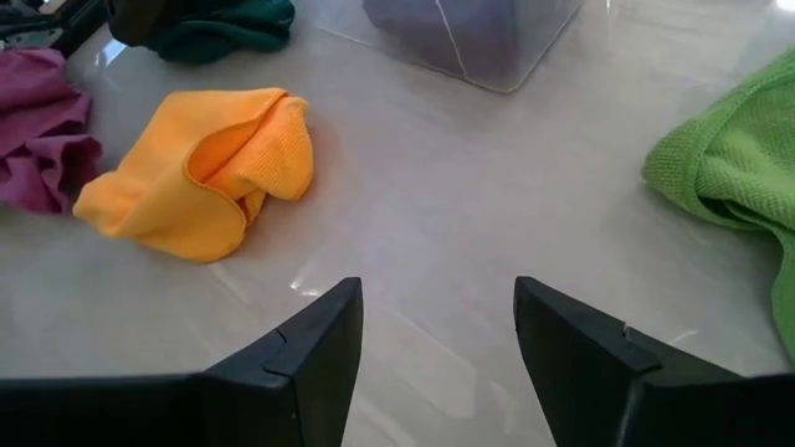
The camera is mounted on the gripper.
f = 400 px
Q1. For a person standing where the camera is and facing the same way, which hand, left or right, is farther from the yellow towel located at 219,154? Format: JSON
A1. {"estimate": "right"}

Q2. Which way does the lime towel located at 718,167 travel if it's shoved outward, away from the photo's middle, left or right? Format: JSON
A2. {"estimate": "right"}

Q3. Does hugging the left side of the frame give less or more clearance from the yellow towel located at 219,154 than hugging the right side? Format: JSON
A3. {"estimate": "less"}

